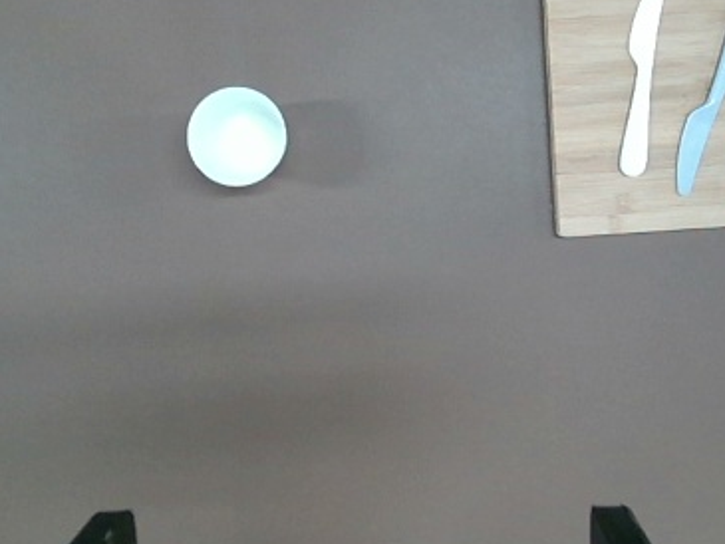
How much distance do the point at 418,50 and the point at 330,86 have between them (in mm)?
82

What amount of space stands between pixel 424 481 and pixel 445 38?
0.396m

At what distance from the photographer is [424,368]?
69.2cm

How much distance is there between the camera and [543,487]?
69.8 centimetres

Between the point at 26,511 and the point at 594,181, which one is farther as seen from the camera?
the point at 26,511

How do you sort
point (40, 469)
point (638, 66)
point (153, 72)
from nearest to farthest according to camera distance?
point (638, 66) < point (153, 72) < point (40, 469)

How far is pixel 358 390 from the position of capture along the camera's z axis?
27.52 inches

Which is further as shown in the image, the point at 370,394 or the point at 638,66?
the point at 370,394

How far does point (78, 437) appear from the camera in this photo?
0.722 metres

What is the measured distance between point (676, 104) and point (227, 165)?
0.379 m

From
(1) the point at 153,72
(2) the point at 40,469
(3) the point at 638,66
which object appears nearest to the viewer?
(3) the point at 638,66

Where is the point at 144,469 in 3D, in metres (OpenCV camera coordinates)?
(-0.198, 0.180, 0.721)

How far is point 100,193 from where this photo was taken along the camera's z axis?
2.277 ft

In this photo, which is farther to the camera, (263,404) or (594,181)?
(263,404)

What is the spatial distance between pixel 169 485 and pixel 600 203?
46.3 centimetres

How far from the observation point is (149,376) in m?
0.710

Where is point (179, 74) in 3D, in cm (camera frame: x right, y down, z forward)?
(-15.9, -17.3, 67.7)

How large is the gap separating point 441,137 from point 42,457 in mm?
464

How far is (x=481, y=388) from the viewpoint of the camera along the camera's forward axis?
69.1cm

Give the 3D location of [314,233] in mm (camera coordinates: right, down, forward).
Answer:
(-41, -35, 685)

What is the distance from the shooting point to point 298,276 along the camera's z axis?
0.691 metres

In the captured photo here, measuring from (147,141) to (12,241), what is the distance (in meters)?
0.152

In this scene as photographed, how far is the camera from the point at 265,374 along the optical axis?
70.3 cm
